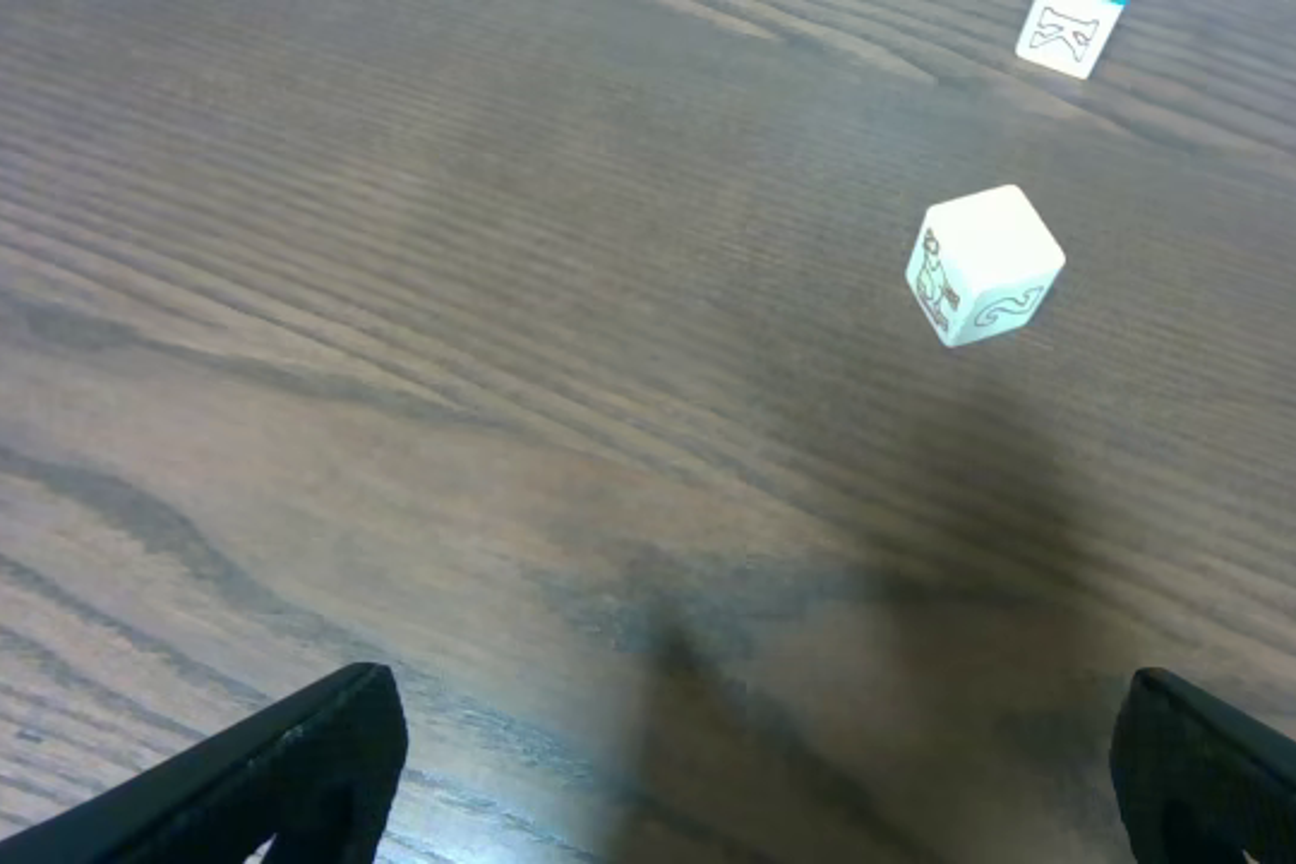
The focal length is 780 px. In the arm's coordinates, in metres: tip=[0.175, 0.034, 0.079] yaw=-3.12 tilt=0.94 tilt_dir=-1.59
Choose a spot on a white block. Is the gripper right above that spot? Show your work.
White block: pixel (990, 260)
Spot straight below the gripper: (723, 768)
Error right in the image ~ 0.067 m
Error up in the image ~ 0.124 m
Image right, in the arm's axes = (cos(yaw), sin(yaw)) = (cos(-3.12), sin(-3.12)) = (-1.000, -0.022)
Image up, in the arm's axes = (-sin(yaw), cos(yaw)) = (0.022, -1.000)
Move = error right * image right + error up * image up = 0.067 * (-1.000, -0.022) + 0.124 * (0.022, -1.000) = (-0.064, -0.125) m
Target = tip + move = (0.175, 0.034) + (-0.064, -0.125) = (0.111, -0.091) m
Distance to move = sqrt((-0.064)**2 + (-0.125)**2) = 0.140 m
Lined up (within 0.02 m)? 0.140 >= 0.02, so no
